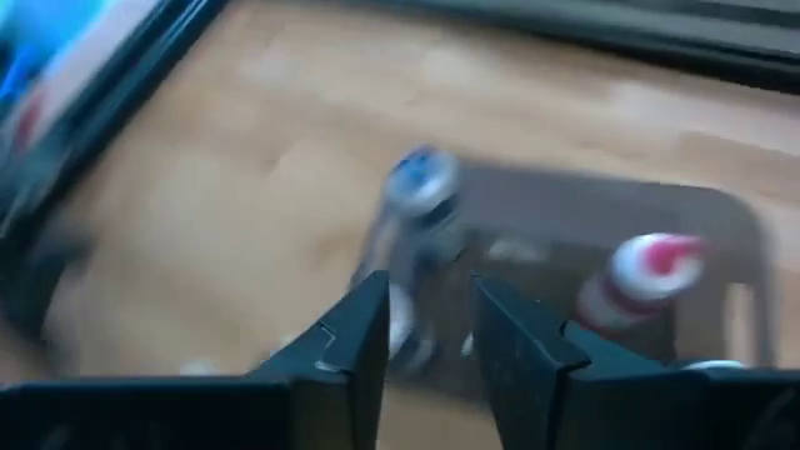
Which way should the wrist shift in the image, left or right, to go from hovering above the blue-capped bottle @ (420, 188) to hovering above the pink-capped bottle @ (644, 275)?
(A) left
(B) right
B

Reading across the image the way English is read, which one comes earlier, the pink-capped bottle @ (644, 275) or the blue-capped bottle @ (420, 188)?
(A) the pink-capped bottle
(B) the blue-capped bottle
B

